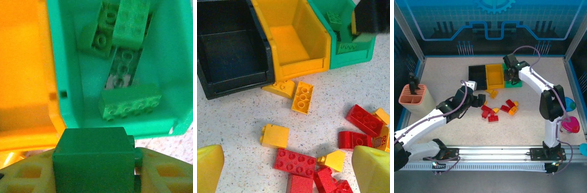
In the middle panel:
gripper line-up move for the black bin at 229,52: Left: 0.125 meters / up: 0.004 meters.
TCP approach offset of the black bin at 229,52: 0.268 meters.
